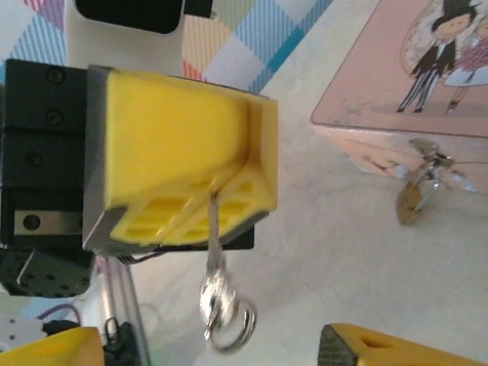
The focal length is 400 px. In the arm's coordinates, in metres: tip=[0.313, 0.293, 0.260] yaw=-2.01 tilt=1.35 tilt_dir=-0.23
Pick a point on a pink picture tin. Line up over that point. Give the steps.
Pink picture tin: at (440, 62)
Where the gripper would land: below the image
Gap right in the image ≈ 0.093 m
Gap up in the image ≈ 0.242 m
Image right, in the arm's axes = (cos(yaw), sin(yaw)) = (cos(-2.01), sin(-2.01)) = (-0.425, -0.905)
Image up, in the arm's axes = (-sin(yaw), cos(yaw)) = (0.905, -0.425)
Move = gap right × image right + gap up × image up = 0.093 × (-0.425, -0.905) + 0.242 × (0.905, -0.425) = (0.179, -0.187) m
Target = tip + move = (0.313, 0.293) + (0.179, -0.187) = (0.492, 0.106) m
Distance to move = √(0.179² + (-0.187)²) = 0.259 m
Lined up to begin with (within 0.02 m)? 0.259 ≥ 0.02, so no
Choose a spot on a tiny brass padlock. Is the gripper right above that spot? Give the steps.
Tiny brass padlock: at (409, 200)
Where the gripper would land: below the image
Gap right in the image ≈ 0.019 m
Gap up in the image ≈ 0.195 m
Image right, in the arm's axes = (cos(yaw), sin(yaw)) = (cos(-2.01), sin(-2.01)) = (-0.425, -0.905)
Image up, in the arm's axes = (-sin(yaw), cos(yaw)) = (0.905, -0.425)
Move = gap right × image right + gap up × image up = 0.019 × (-0.425, -0.905) + 0.195 × (0.905, -0.425) = (0.168, -0.100) m
Target = tip + move = (0.313, 0.293) + (0.168, -0.100) = (0.481, 0.193) m
Distance to move = √(0.168² + (-0.100)²) = 0.196 m
Lined up (within 0.02 m)? 0.196 ≥ 0.02, so no
